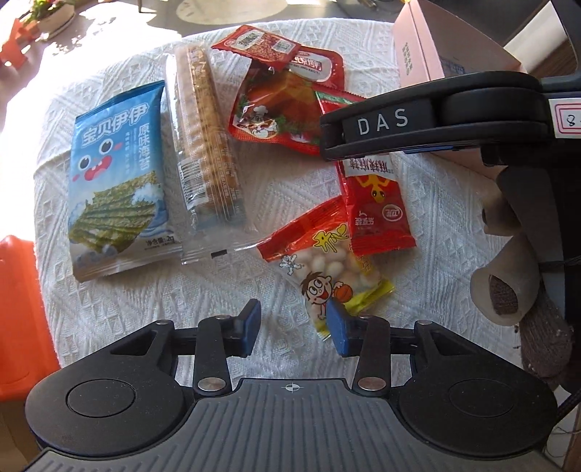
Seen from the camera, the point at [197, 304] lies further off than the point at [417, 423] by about 0.12 metres.
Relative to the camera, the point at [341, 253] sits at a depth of 0.16 metres.
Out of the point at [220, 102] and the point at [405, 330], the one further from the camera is the point at [220, 102].
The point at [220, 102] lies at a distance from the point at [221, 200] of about 0.10 metres.
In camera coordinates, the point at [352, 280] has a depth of 0.16 metres.
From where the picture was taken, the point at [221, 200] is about 0.15 metres away.
